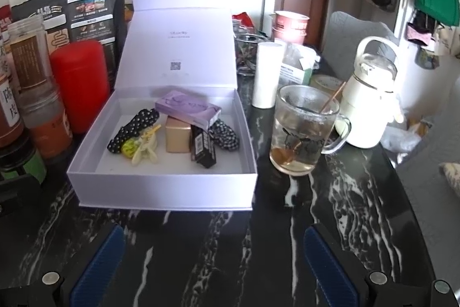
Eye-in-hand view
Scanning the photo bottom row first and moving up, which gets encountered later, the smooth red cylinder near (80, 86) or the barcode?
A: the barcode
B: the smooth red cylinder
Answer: B: the smooth red cylinder
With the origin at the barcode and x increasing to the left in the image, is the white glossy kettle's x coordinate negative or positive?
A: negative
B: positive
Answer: A: negative
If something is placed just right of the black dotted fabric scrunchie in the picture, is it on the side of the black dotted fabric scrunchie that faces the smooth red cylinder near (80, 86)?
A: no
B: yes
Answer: A: no
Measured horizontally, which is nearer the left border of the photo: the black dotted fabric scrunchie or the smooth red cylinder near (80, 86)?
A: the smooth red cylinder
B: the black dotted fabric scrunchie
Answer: A: the smooth red cylinder
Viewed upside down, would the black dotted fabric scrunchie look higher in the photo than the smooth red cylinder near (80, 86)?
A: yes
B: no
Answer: A: yes
